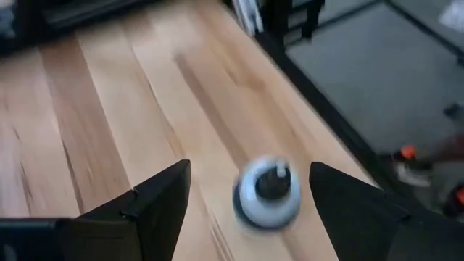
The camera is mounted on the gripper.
Operator: which direction should the robot hand go, and how much, to face the blue-capped food coloring bottle at pixel column 267, row 192 straight on
Robot: Right by 4 millimetres; down by 1 millimetre
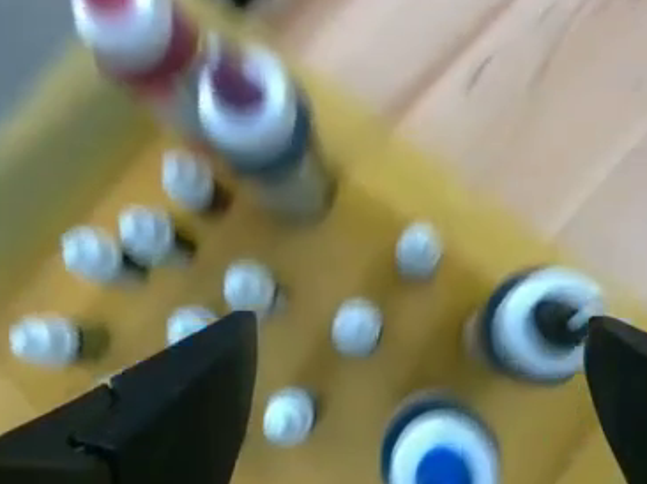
Operator: which direction should the robot hand go, and how much, to face the blue cap straight on
Robot: Right by 5 millimetres; down by 46 millimetres
